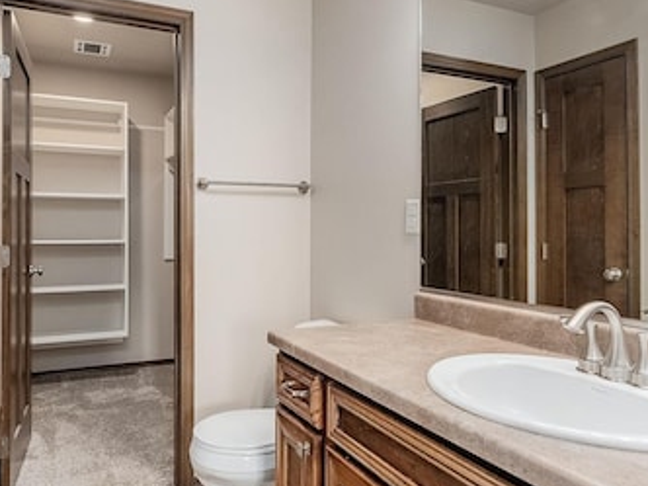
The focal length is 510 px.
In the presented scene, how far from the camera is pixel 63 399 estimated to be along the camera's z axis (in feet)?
10.7

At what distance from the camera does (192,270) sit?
7.32 feet

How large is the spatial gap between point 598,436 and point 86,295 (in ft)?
12.6

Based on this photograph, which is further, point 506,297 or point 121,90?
point 121,90

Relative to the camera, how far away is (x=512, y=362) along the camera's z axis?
1.24 m

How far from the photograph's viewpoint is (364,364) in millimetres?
1231

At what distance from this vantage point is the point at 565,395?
45.4 inches

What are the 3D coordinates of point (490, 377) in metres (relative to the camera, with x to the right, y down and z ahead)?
(0.37, 0.30, 1.21)

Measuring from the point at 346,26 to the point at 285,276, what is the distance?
118 cm

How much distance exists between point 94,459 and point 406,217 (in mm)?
1901

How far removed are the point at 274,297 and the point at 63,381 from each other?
7.15 feet

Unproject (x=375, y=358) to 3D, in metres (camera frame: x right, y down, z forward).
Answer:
(0.12, 0.28, 1.29)

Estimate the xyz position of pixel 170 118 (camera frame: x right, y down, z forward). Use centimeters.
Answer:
(-121, -98, 388)

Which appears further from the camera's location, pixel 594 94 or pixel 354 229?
pixel 354 229

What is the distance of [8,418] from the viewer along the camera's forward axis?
2079 mm

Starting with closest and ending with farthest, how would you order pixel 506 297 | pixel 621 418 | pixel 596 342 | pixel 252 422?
pixel 621 418
pixel 596 342
pixel 506 297
pixel 252 422

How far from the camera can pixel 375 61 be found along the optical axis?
2.06 metres

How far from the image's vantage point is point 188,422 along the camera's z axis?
2.22 m

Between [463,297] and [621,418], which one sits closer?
[621,418]

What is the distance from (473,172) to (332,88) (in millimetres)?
909

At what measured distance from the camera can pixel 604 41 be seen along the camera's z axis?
1.34 meters

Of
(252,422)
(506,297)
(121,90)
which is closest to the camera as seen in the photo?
(506,297)

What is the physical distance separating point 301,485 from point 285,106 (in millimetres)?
1692
